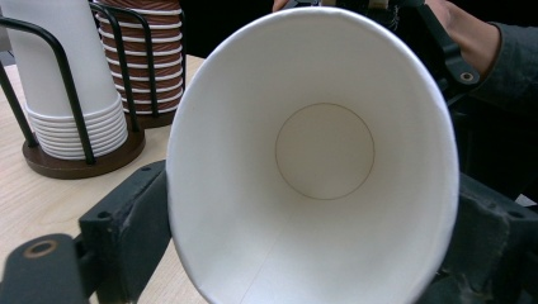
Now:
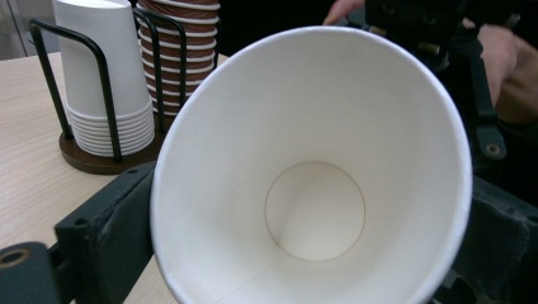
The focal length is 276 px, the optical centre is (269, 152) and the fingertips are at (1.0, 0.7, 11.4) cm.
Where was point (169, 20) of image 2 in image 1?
[130, 13]
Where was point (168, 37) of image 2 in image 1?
[131, 31]
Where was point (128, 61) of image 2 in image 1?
[90, 54]
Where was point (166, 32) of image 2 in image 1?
[129, 26]
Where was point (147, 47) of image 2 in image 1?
[110, 44]
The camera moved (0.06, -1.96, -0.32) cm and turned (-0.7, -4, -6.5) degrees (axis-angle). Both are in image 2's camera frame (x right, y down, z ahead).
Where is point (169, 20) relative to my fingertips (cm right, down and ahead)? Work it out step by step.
Same point in image 1: (130, 13)
Lens distortion: small, but the point shifts too little to triangulate reliably
Estimated depth ≈ 27.2 cm
Right of the camera = (x − centre x) × depth ÷ focal length = (169 − 269) × 27.2 ÷ 276 = -9.9 cm
Down from the camera = (y − centre y) × depth ÷ focal length = (20 − 152) × 27.2 ÷ 276 = -13.0 cm
Offset = (right, down, depth) − fingertips = (-9.9, -13.0, 27.2) − (1.0, 0.7, 11.4) = (-10.9, -13.7, 15.8) cm
Would the fingertips close on that exact spot? no
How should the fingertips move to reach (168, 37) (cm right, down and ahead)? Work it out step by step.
Same point in image 1: (131, 31)
Lens distortion: small
With the camera's turn undone = (131, 31) rotated by (0.7, 4, 6.5) degrees = (168, 17)
Parallax in y = 17 − 37 = -20 px
Pixels from centre = 17 − 152 = -135 px
Depth = (focal length × move down − pixels from centre × move ahead) ÷ parallax = (276 × (-1.96) − (-135) × (-0.32)) ÷ (-20) = (-540.96 − 43.2) ÷ (-20) = -584.16 ÷ (-20) = 29.2 cm
Right of the camera ≈ -10.8 cm
Down from the camera ≈ -12.3 cm
Offset = (right, down, depth) − fingertips = (-10.8, -12.3, 29.2) − (1.0, 0.7, 11.4) = (-11.8, -13.0, 17.8) cm
Would the fingertips close on that exact spot? no
